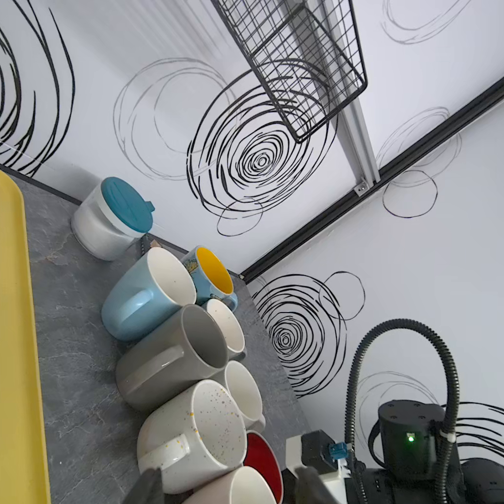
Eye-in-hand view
### If this photo were flipped horizontally, which side would the teal lid be on, left or right?
(A) right
(B) left
A

### If the light blue mug located at [154, 287] were nudged slightly to the right from the camera's view, would the light blue mug located at [154, 287] and the white mug located at [235, 376] end up closer together or further apart?
(A) further apart
(B) closer together
B

### Picture this frame reflected across its vertical center line. On which side of the white mug located at [235, 376], right or left, does the teal lid land?
(A) left
(B) right
B

### If each half of the frame held a separate inventory, which half's inventory, left or right, would contain the light blue mug located at [154, 287]?
(A) right
(B) left
B

